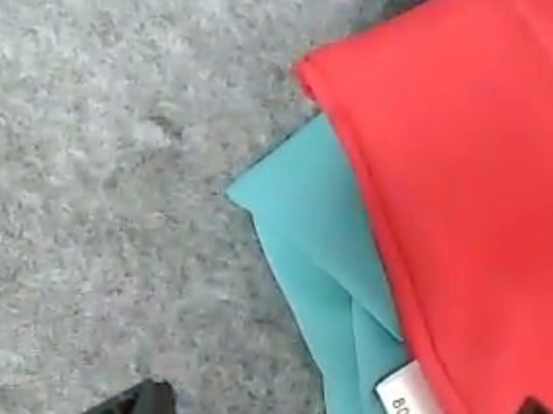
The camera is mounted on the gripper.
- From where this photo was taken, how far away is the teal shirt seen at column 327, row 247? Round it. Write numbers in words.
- Eight inches.
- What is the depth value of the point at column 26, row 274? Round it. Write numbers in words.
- Nine inches.
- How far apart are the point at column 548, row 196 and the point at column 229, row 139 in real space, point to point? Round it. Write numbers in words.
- Three inches.
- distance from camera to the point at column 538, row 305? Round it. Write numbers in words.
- Seven inches.
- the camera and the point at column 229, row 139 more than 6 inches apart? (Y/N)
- Y.
